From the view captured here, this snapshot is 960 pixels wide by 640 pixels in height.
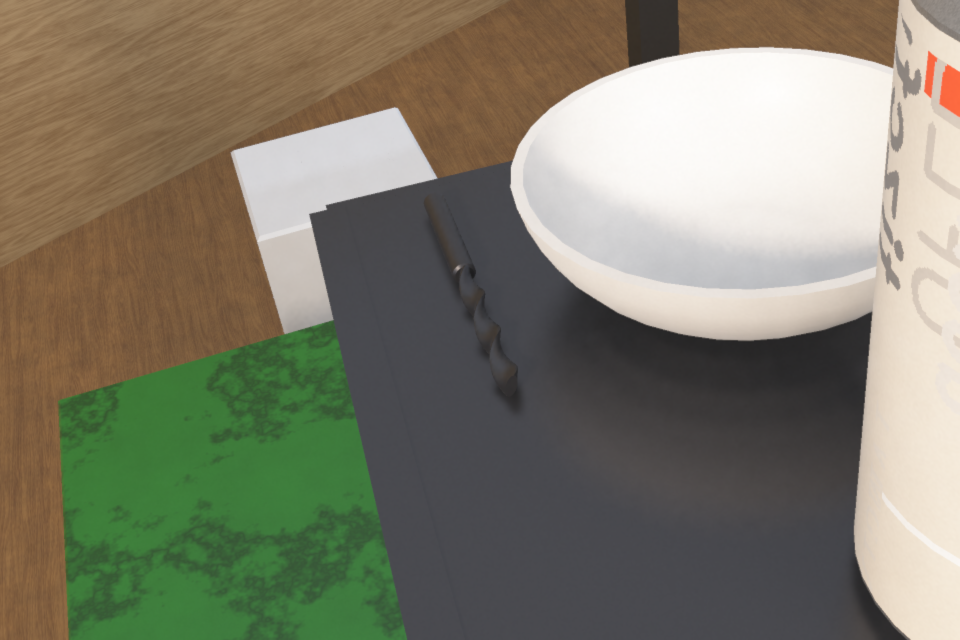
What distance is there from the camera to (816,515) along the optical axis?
0.245 m

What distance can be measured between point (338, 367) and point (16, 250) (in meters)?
1.975

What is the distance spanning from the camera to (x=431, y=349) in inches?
11.90

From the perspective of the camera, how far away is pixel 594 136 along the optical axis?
0.329 meters

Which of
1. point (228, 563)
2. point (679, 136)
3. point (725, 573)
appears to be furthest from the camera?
point (228, 563)

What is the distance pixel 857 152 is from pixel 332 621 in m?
0.410

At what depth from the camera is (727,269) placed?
1.001 ft

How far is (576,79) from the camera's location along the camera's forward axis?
2.860m

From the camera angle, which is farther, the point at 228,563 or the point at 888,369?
the point at 228,563

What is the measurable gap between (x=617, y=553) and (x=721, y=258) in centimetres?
9.6

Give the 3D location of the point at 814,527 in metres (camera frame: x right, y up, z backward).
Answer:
(0.066, -0.041, -0.243)

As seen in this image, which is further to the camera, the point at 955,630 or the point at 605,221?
the point at 605,221

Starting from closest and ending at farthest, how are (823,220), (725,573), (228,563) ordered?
(725,573) → (823,220) → (228,563)

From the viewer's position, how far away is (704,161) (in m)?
0.336

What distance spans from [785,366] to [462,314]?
0.268 ft

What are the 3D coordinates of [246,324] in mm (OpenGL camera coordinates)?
(-435, -8, -2279)

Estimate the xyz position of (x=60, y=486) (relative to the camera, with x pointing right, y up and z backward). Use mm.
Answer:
(-686, -272, -1999)

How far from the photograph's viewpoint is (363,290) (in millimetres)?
325

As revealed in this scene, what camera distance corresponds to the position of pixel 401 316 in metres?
0.314

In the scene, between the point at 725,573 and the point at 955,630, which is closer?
the point at 955,630

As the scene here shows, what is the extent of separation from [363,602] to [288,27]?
2.345 metres

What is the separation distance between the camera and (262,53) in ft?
9.133

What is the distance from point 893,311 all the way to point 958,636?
0.059 m
